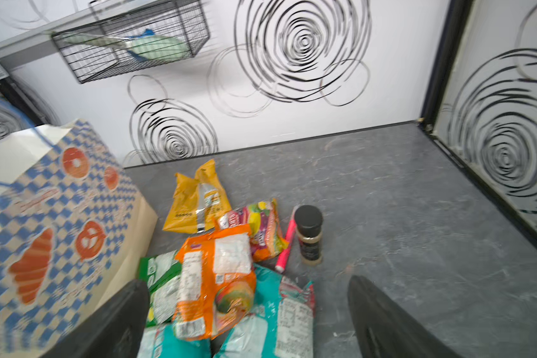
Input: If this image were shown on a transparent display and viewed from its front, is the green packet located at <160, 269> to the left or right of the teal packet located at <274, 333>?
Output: Left.
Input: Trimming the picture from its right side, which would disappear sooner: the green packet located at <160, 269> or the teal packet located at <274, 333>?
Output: The teal packet.
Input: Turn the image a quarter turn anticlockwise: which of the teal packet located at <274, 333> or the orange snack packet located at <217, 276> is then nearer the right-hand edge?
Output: The teal packet.
